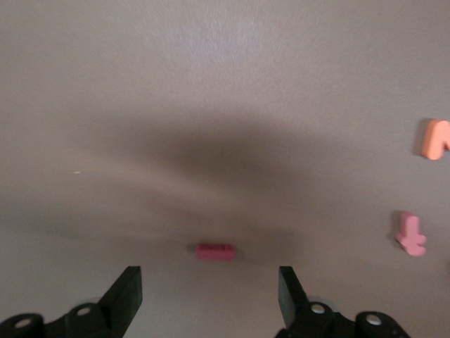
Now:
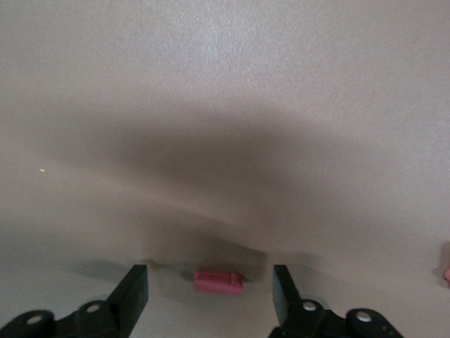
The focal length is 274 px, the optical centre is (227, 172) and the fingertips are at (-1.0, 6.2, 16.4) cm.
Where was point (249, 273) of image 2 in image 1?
[241, 244]
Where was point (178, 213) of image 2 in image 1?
[180, 197]
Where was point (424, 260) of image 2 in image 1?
[378, 226]
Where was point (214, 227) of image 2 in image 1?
[209, 208]
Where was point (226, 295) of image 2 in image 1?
[220, 262]
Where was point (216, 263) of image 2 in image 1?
[213, 236]
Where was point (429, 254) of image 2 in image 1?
[382, 221]
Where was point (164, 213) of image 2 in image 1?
[169, 198]
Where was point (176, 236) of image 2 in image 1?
[180, 216]
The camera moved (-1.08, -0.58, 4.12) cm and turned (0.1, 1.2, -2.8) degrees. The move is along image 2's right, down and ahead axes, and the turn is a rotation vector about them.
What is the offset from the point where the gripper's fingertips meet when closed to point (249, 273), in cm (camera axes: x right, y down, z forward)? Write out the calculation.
In image 1: (241, 244)
Lens distortion: small
Corrected for the turn = (241, 244) rotated by (-0.1, -1.2, 2.8) degrees = (232, 245)
Disparity in y = 245 - 273 = -28 px
Pixels from centre = 245 - 172 = 73 px
Depth = (focal length * move down - pixels from centre * move ahead) / disparity = (274 * (-0.58) - 73 * 4.12) / (-28) = (-158.92 - 300.76) / (-28) = -459.68 / (-28) = 16.4 cm
Right of the camera = (x - centre x) * depth / focal length = (249 - 227) * 16.4 / 274 = 1.3 cm
Down from the camera = (y - centre y) * depth / focal length = (273 - 172) * 16.4 / 274 = 6.0 cm
Offset = (right, down, depth) - fingertips = (1.3, 6.0, 16.4) - (-1.0, 6.2, 16.4) = (2.3, -0.2, 0.0) cm
If I closed now, would that point be between the fingertips? maybe
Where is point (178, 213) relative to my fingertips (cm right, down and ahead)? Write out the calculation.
In image 1: (180, 197)
Lens distortion: small
Corrected for the turn = (180, 197) rotated by (-0.1, -1.2, 2.8) degrees = (173, 195)
Disparity in y = 195 - 213 = -18 px
Pixels from centre = 195 - 172 = 23 px
Depth = (focal length * move down - pixels from centre * move ahead) / disparity = (274 * (-0.58) - 23 * 4.12) / (-18) = (-158.92 - 94.76) / (-18) = -253.68 / (-18) = 14.1 cm
Right of the camera = (x - centre x) * depth / focal length = (178 - 227) * 14.1 / 274 = -2.5 cm
Down from the camera = (y - centre y) * depth / focal length = (213 - 172) * 14.1 / 274 = 2.1 cm
Offset = (right, down, depth) - fingertips = (-2.5, 2.1, 14.1) - (-1.0, 6.2, 16.4) = (-1.5, -4.1, -2.3) cm
If I closed now, would that point be between the fingertips? no
